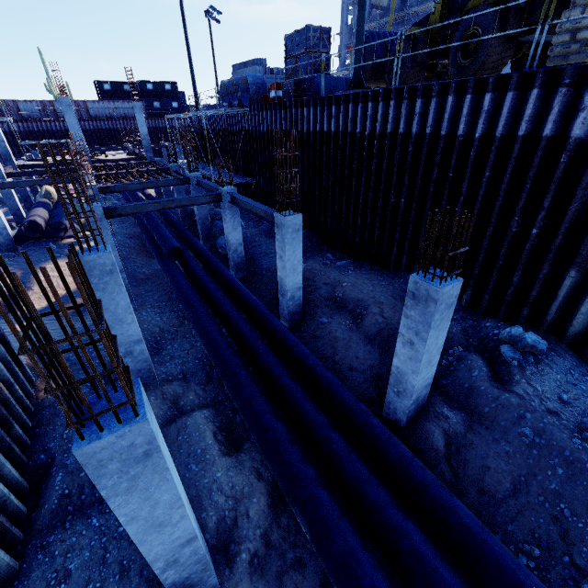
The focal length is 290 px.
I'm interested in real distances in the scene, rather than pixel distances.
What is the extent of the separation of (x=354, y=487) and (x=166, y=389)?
6.04m

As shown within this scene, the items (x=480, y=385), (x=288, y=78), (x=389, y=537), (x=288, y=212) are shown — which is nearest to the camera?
(x=389, y=537)

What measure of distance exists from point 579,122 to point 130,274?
59.0 feet

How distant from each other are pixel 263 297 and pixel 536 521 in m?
10.1

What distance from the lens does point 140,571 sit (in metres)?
5.04

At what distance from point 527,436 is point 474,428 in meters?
0.89

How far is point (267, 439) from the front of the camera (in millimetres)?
5629

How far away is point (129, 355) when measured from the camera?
7691 millimetres

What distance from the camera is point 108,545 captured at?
5.37 meters

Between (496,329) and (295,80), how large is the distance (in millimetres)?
14242

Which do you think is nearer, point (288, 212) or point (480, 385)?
point (480, 385)

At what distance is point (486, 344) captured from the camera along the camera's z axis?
25.1 feet

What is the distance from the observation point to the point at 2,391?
647cm

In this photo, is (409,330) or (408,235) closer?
(409,330)

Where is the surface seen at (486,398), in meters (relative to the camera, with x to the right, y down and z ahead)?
(4.19, 2.27, 6.41)

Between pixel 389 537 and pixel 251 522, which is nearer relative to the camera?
pixel 389 537

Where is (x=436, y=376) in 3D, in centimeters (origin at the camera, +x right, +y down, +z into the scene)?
(357, 206, 735)

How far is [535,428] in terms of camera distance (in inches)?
226

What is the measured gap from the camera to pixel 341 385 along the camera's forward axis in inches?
265

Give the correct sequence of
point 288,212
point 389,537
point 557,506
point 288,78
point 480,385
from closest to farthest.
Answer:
point 389,537 < point 557,506 < point 480,385 < point 288,212 < point 288,78

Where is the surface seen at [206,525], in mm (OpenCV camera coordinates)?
(-1673, 4406, 5605)

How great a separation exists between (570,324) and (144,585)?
10265 millimetres

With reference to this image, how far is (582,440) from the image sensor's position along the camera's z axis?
18.0 ft
